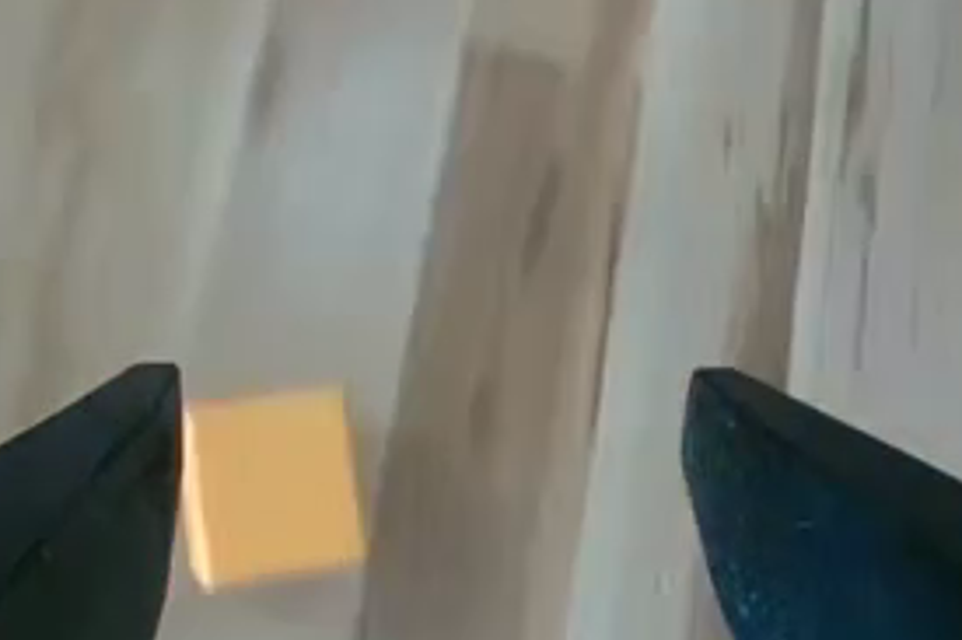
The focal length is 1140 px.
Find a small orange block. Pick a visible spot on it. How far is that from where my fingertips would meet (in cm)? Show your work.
Where the fingertips would meet: pixel (456, 425), depth ~ 11.0 cm
Small orange block: pixel (271, 484), depth ~ 19.4 cm
Ahead = object depth - fingertip depth = 19.4 - 11.0 = 8.4 cm
Right of the fingertips ~ -2.4 cm
Down from the fingertips ~ 2.5 cm
Total distance = sqrt(ahead**2 + right**2 + down**2) = sqrt(8.4**2 + (-2.4)**2 + 2.5**2) = 9.1 cm
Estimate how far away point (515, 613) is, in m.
0.23
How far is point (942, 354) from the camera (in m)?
0.26
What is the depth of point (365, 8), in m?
0.25
